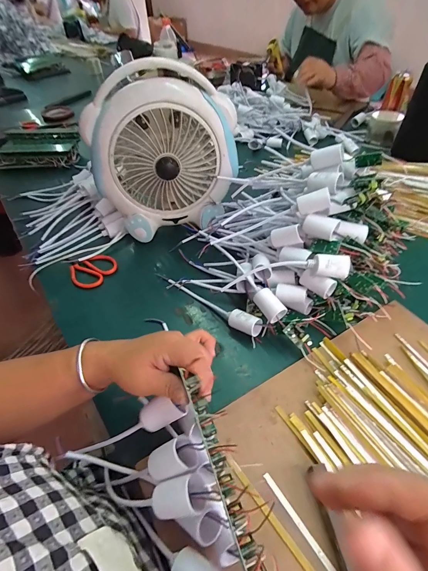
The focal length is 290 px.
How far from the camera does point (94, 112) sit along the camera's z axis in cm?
44.5

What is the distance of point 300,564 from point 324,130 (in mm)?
944

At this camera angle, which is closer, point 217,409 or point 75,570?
point 75,570

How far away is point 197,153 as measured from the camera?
50.0 cm

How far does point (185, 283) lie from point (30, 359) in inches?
9.85

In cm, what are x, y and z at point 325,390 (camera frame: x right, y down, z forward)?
(13.9, 13.1, 36.4)

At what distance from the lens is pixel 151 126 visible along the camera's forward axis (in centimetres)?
48.4

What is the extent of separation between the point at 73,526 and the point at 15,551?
0.037 meters

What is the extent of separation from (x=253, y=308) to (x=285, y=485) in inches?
8.70

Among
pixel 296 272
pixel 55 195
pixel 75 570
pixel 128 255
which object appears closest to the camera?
pixel 75 570

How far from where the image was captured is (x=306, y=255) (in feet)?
1.332

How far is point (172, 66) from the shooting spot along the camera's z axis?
46.0 cm

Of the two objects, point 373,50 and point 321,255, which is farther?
point 373,50

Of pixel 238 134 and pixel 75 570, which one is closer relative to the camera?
pixel 75 570

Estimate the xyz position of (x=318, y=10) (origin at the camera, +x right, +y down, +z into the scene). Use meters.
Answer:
(0.366, -0.961, 1.020)

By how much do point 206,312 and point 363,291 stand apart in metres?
0.233

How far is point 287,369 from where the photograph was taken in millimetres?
394

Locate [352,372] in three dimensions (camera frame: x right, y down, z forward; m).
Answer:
(0.176, 0.110, 0.370)

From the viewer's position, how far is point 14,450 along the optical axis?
0.234 m

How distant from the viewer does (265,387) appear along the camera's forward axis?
0.379 metres

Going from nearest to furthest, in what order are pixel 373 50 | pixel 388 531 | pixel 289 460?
pixel 388 531 < pixel 289 460 < pixel 373 50

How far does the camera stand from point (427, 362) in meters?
0.393
